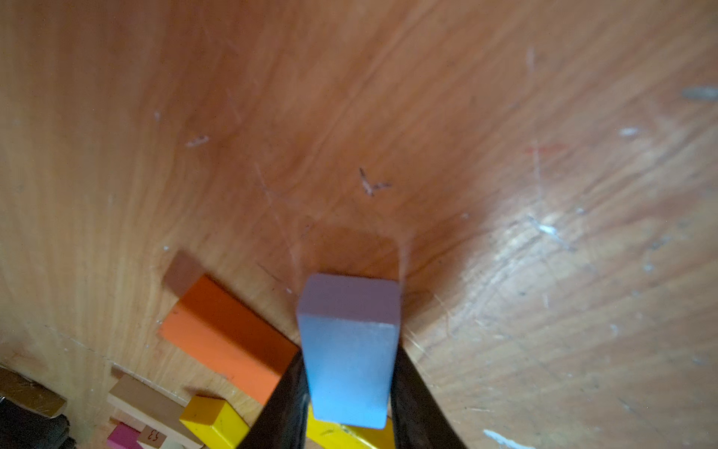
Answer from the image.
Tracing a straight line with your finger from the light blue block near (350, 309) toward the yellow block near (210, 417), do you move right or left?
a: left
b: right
a
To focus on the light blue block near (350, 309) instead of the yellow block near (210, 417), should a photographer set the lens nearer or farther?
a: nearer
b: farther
a
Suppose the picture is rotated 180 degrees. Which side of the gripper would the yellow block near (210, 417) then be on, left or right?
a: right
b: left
a
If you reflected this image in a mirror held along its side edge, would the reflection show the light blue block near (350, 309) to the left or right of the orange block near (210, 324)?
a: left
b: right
a
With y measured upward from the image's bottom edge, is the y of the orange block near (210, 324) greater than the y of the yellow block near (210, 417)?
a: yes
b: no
a
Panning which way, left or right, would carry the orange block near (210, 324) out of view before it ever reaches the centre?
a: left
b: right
b
